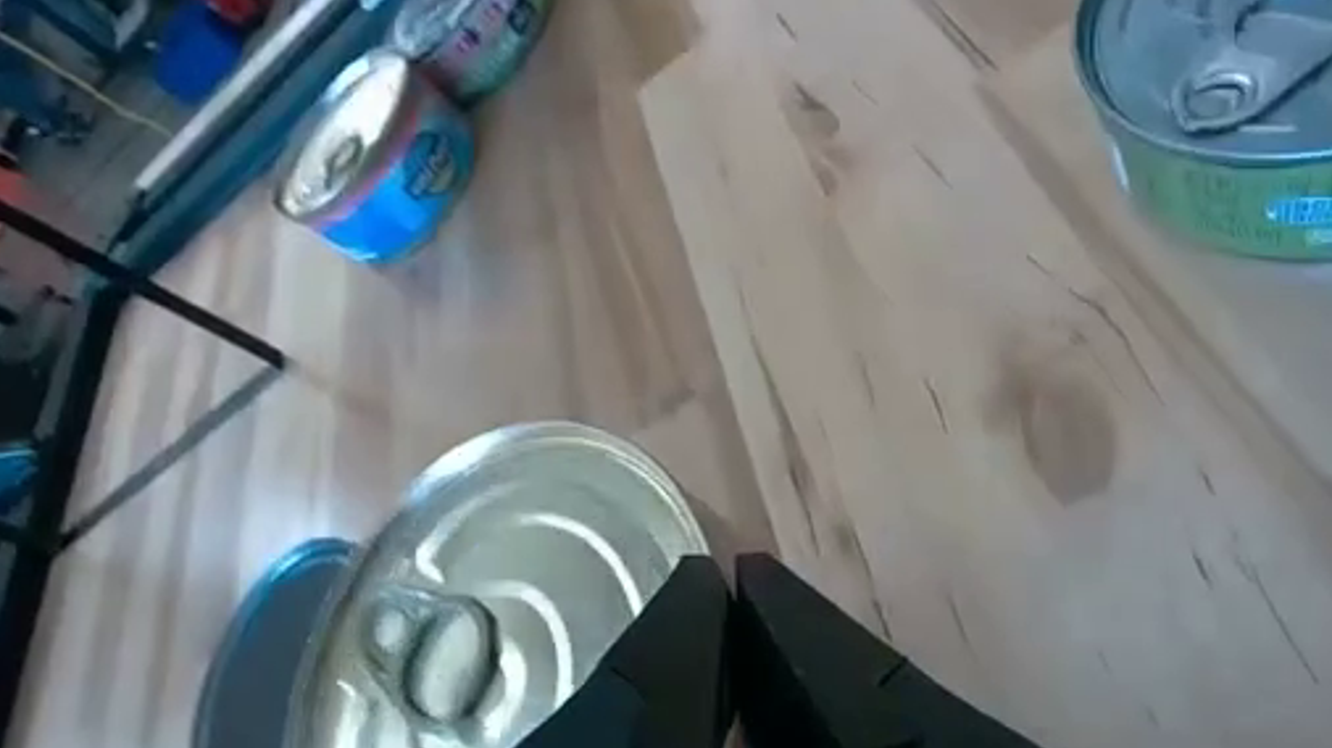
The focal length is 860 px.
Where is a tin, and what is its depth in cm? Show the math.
Location: (380, 156)
Opposite edges: (329, 240), (430, 86)
Apparent size = √((430 - 329)² + (240 - 86)²) = 184 px
Real size ≈ 7.6 cm
Depth = focal length · real size / apparent size = 860 · 7.6 / 184 = 35.5 cm
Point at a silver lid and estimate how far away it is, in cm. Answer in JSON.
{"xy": [1270, 64], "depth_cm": 14.4}
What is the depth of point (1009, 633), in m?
0.16
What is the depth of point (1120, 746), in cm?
14.2
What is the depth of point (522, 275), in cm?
30.9
